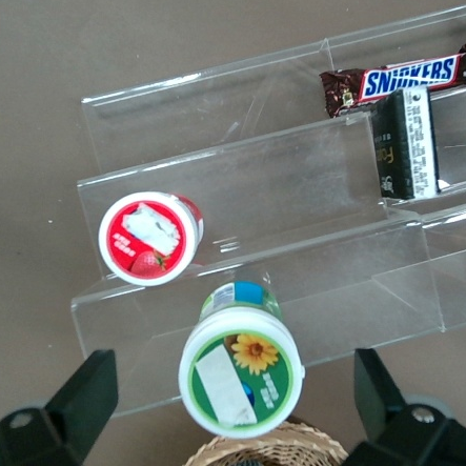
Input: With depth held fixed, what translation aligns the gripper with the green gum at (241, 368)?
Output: 0.1 cm right, 1.5 cm down
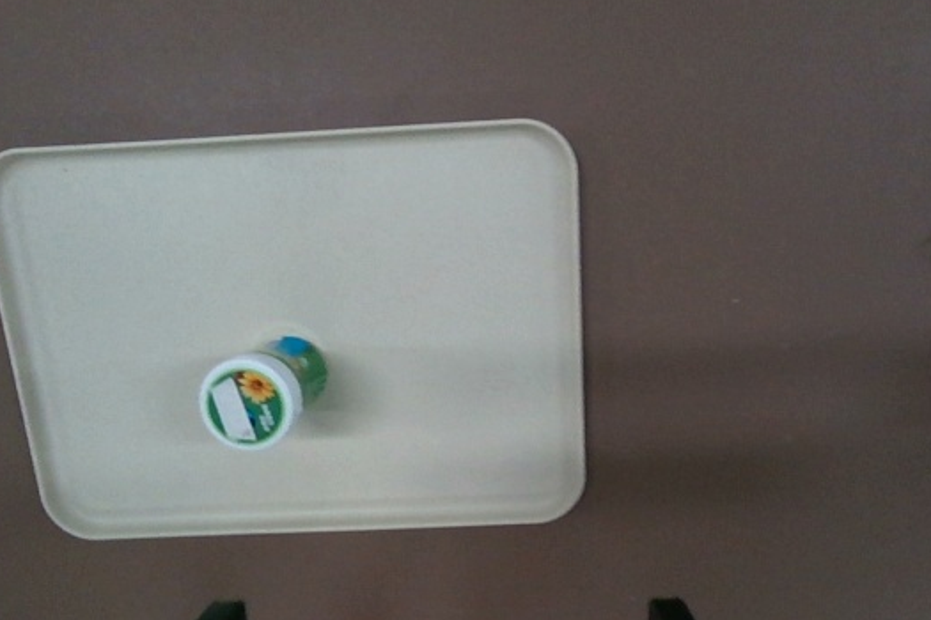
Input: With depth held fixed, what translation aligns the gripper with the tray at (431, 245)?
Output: 3.2 cm left, 9.6 cm up
